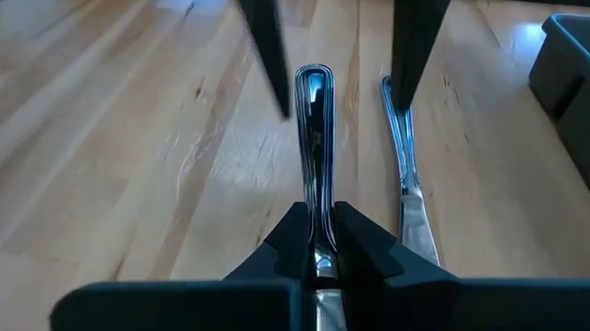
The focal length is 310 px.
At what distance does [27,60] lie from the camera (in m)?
0.242

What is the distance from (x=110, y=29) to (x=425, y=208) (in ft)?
0.996

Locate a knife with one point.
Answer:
[314, 137]

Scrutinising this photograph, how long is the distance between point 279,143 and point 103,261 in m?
0.114

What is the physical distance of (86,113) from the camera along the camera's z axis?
0.678ft

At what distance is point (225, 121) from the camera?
207 millimetres

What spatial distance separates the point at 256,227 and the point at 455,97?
0.182m

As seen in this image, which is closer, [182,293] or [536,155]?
[182,293]

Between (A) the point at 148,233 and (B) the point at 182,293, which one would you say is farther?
(A) the point at 148,233

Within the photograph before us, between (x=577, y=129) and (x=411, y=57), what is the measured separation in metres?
0.158

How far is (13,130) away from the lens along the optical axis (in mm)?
195

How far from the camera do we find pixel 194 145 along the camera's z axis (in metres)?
0.192

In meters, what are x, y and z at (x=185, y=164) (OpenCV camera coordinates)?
(-0.066, -0.001, 0.183)

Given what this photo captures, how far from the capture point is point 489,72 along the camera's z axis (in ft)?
0.834

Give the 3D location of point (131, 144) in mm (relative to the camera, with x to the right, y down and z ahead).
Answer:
(-103, -13, 191)

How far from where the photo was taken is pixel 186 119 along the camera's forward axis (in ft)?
0.679

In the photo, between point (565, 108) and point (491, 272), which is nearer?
point (491, 272)

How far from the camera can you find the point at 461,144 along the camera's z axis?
0.201 m
